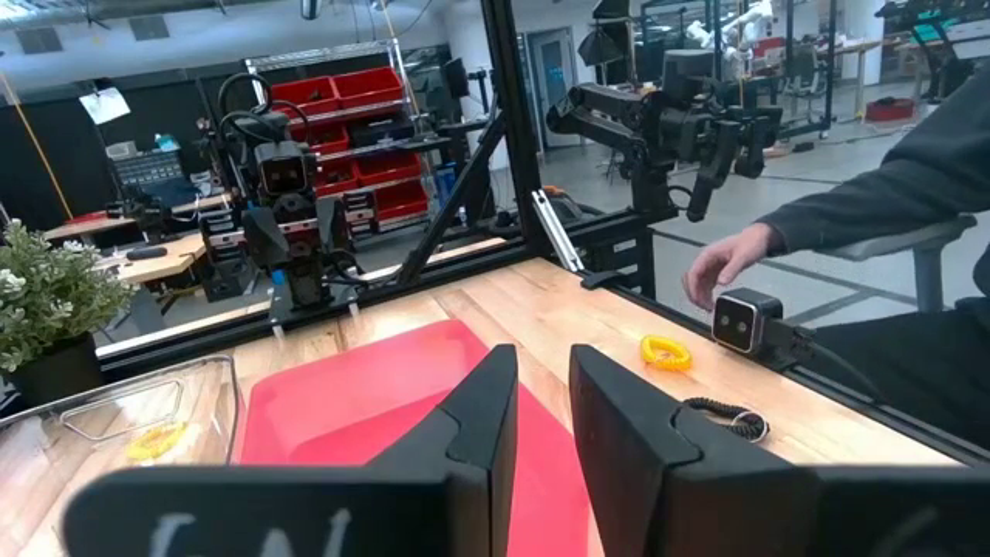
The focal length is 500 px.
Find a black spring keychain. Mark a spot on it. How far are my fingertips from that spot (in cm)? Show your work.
Where the fingertips would meet: at (545, 371), depth ≈ 11.0 cm
Black spring keychain: at (751, 423), depth ≈ 35.3 cm
Forward = object depth − fingertip depth = 35.3 − 11.0 = 24.3 cm
Right of the fingertips ≈ 16.8 cm
Down from the fingertips ≈ 8.0 cm
Distance = √(forward² + right² + down²) = √(24.3² + 16.8² + 8.0²) = 30.6 cm
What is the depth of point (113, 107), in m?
3.866
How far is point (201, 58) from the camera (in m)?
3.989
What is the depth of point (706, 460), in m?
0.060
